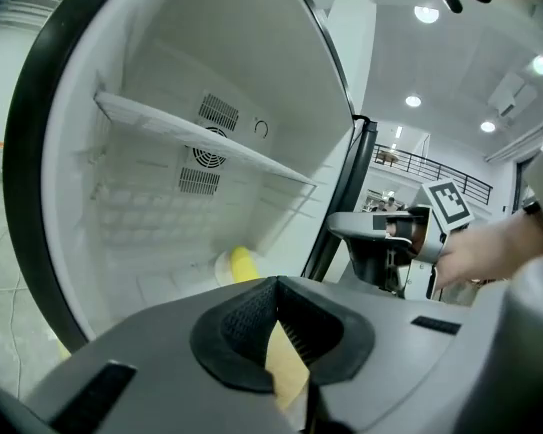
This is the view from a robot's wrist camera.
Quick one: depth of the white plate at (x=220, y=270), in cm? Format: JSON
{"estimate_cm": 33.1}
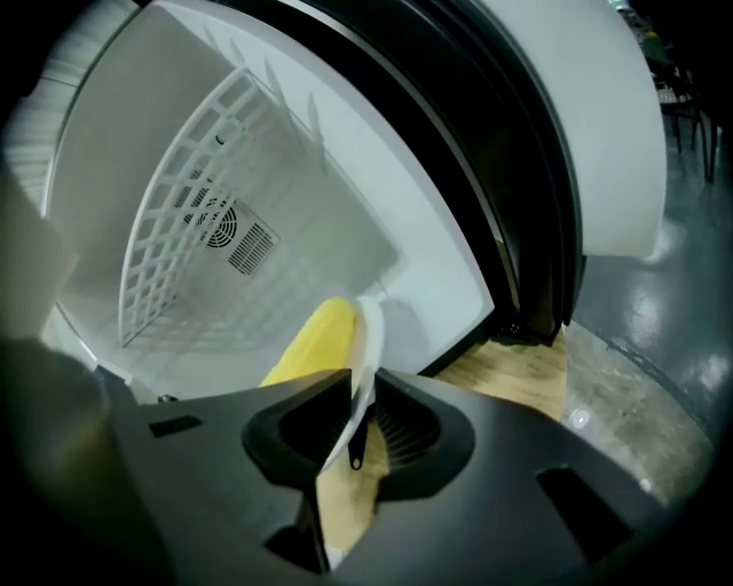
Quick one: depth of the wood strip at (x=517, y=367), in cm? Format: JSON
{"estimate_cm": 11.5}
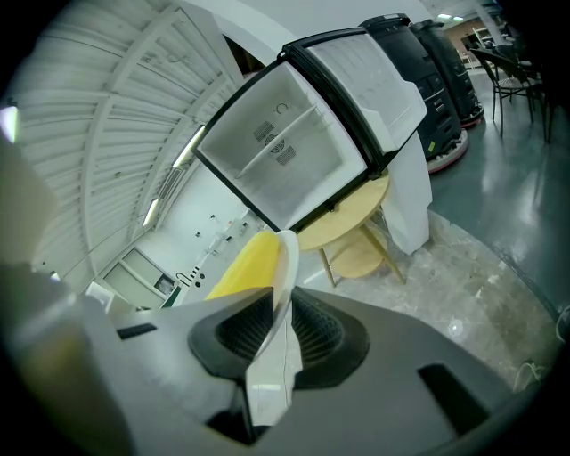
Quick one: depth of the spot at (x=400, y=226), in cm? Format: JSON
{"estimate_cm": 66.8}
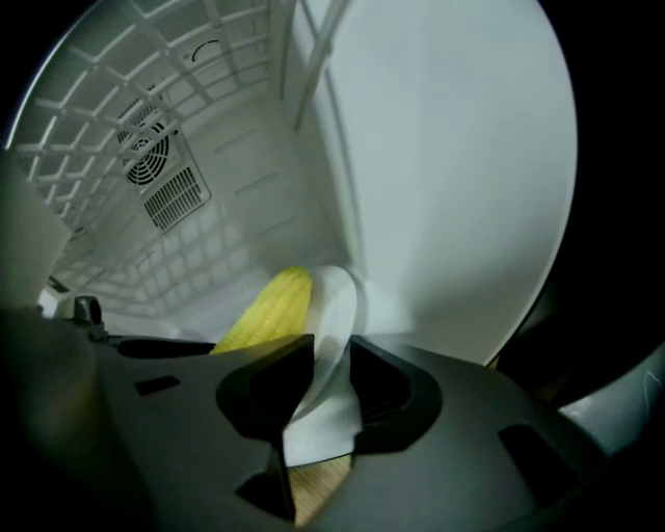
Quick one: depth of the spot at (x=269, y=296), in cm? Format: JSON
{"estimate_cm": 12.6}
